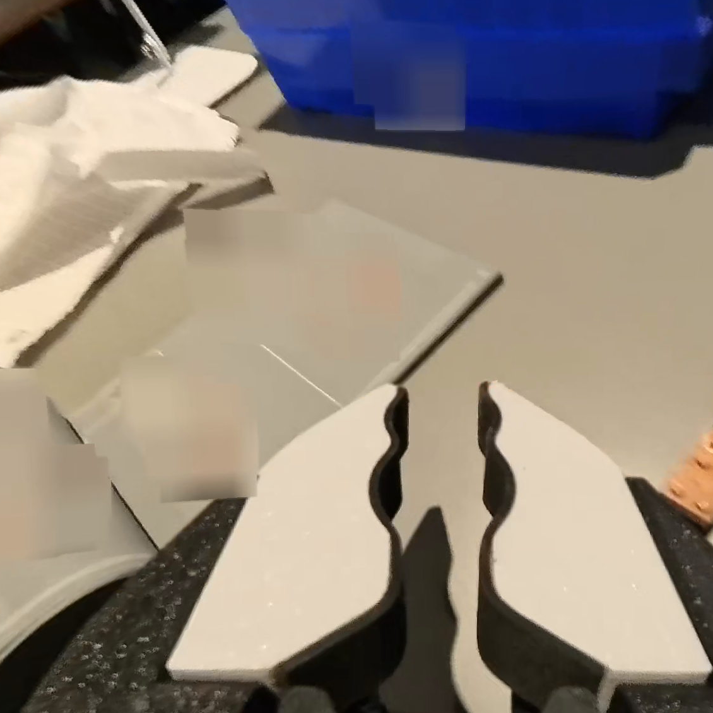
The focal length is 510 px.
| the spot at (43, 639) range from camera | 0.18 m |
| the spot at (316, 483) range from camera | 0.09 m |
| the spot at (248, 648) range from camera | 0.06 m |
